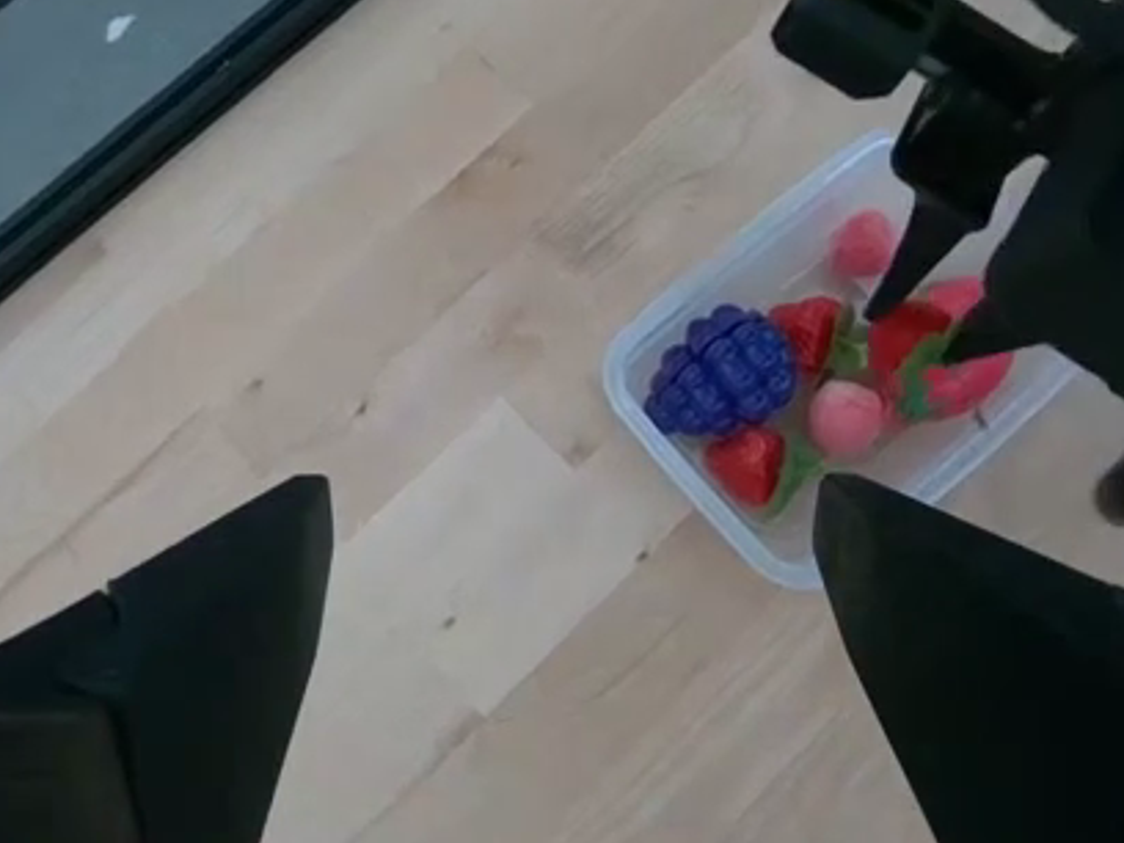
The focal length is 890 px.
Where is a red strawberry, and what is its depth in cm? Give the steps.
Position in the image: (742, 458)
Edges: (706, 466), (781, 466)
Span in the image = 781 - 706 = 75 px
Real span ~ 3.0 cm
Distance from the camera = focal length * real span / span in the image = 890 * 3.0 / 75 = 35.6 cm
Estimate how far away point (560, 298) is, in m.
0.409
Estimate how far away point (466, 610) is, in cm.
37.4
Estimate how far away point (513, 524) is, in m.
0.383
